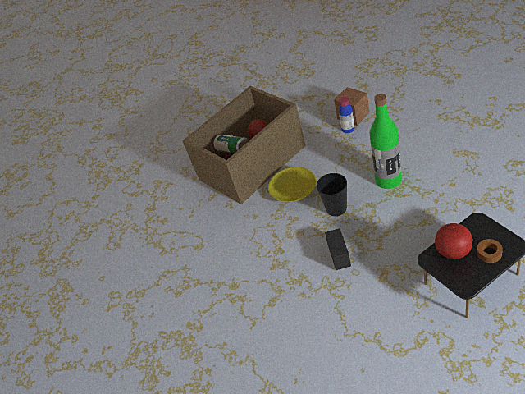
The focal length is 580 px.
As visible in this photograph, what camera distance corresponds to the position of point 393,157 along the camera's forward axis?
1.586 m

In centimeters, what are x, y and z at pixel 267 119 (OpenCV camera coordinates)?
(1.8, -25.4, 191.3)

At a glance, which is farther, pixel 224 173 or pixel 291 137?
pixel 291 137

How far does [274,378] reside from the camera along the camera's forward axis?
1.351m

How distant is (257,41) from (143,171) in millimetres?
782

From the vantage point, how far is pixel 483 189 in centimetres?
159.3

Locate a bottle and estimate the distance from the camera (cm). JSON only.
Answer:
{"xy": [385, 147], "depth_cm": 155.6}

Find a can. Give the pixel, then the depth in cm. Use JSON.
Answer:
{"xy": [229, 143], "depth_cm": 174.3}

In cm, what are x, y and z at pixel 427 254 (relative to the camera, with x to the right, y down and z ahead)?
(38.6, 13.5, 136.1)

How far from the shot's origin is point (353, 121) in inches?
73.98

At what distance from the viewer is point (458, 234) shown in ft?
4.235

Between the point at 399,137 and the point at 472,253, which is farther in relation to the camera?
the point at 399,137

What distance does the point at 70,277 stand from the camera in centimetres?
171.1

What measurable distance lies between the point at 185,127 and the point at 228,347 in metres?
0.918

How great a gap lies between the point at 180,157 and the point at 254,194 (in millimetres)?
346

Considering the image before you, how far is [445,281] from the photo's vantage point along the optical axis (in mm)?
1301

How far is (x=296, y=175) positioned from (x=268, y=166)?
0.090m

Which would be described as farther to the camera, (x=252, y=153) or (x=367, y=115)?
(x=367, y=115)

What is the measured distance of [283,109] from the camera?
1805 mm
